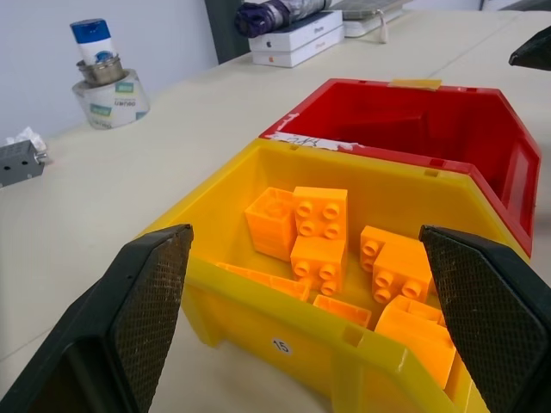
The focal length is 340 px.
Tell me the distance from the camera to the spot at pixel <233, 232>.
23.4cm

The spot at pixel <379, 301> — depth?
20.6cm

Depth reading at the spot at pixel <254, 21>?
57.5cm

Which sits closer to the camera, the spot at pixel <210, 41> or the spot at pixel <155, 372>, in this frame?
The spot at pixel <155, 372>

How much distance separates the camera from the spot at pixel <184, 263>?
9.7cm

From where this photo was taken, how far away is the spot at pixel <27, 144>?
44.9cm

